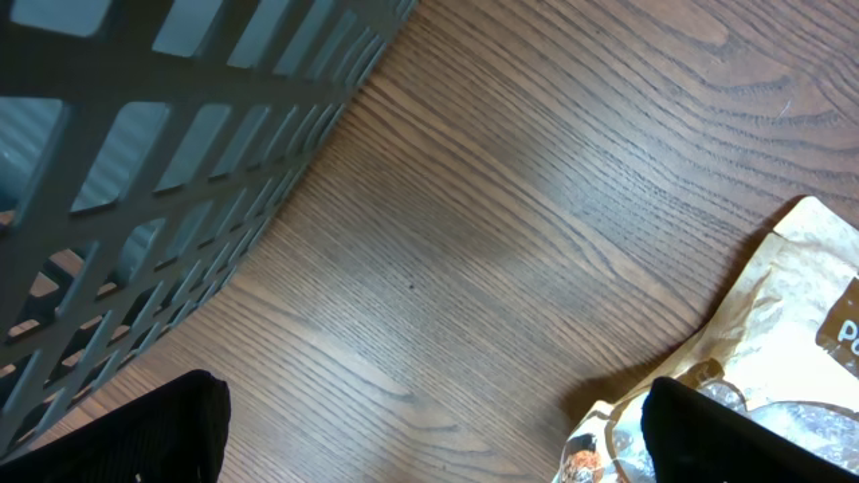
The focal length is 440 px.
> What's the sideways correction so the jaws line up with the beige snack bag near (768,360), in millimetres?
The lateral shift required before the jaws line up with the beige snack bag near (768,360) is 182mm to the right.
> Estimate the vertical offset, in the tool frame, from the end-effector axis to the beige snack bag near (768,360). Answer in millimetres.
The gripper's vertical error to the beige snack bag near (768,360), expressed in its own frame, is 86mm down.
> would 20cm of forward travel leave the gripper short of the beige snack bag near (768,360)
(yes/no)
no
